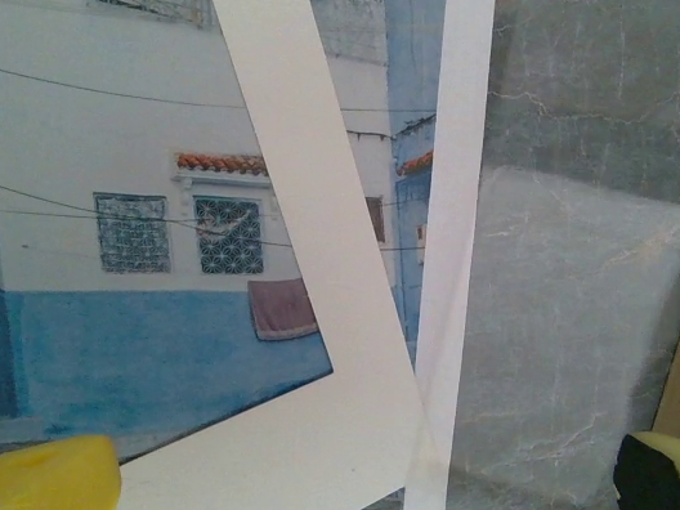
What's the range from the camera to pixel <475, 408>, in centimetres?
17.9 centimetres
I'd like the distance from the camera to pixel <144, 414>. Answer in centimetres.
13.9 centimetres
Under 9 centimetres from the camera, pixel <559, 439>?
no
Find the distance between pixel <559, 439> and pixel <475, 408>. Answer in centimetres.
4.5 centimetres
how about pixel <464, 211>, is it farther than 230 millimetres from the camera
no
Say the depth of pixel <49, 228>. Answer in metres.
0.126 metres
